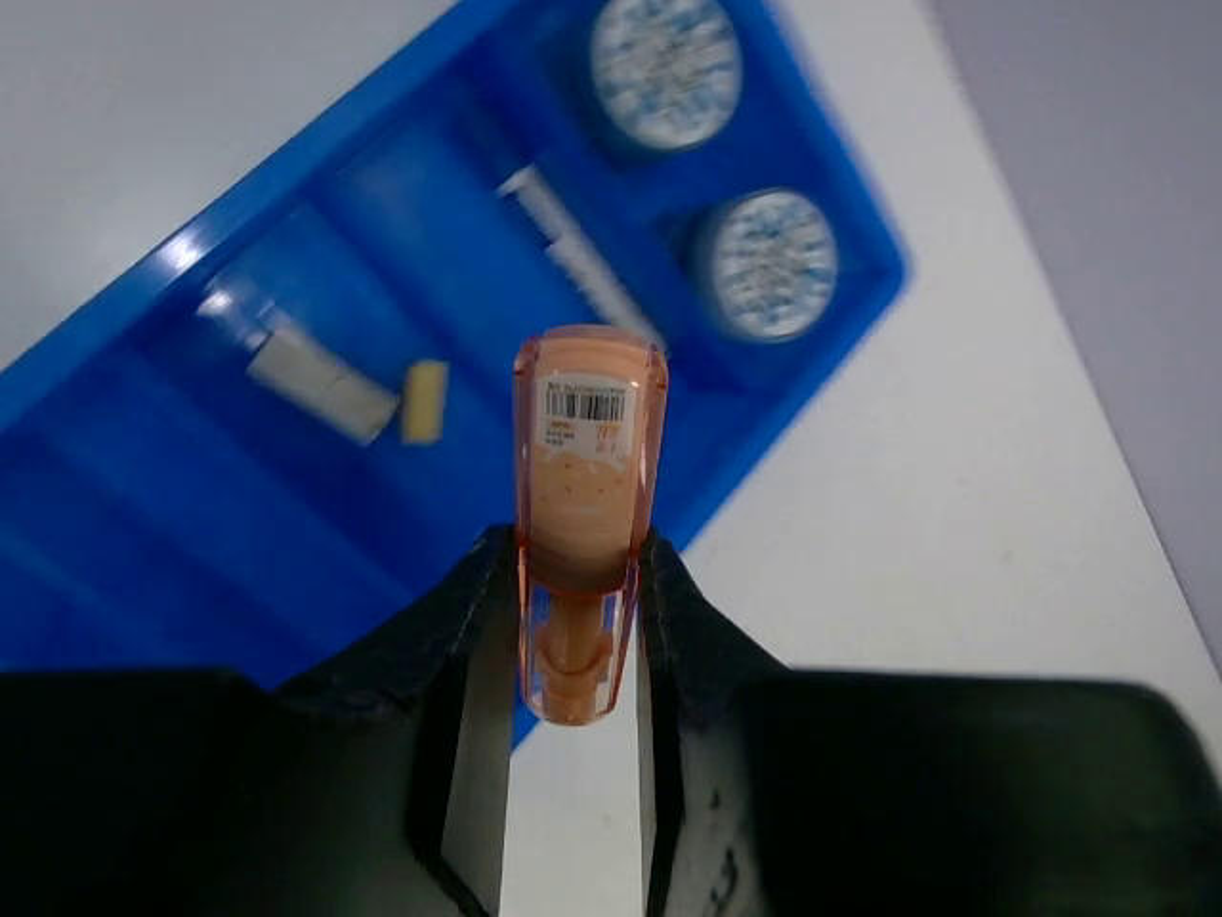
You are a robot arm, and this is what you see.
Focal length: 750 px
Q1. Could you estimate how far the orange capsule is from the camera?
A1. Around 130mm.

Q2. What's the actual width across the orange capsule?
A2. Maybe 24mm.

